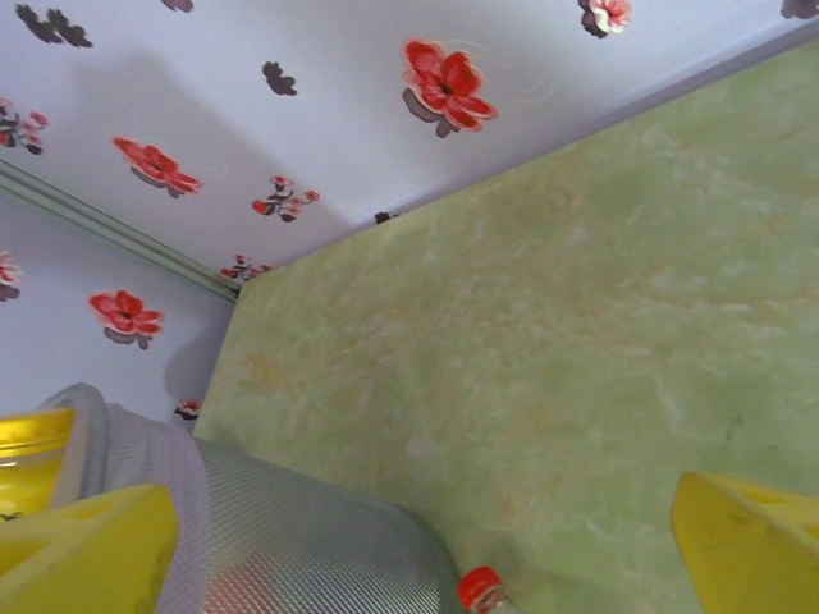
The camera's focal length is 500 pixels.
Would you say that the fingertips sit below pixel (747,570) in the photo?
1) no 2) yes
1
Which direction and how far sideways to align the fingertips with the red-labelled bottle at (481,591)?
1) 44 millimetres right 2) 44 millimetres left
1
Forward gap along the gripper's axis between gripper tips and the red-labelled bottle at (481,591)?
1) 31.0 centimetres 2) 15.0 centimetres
2
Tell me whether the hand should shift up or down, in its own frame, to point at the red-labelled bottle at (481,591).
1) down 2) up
1
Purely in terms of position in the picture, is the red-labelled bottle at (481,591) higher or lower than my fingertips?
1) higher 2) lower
2
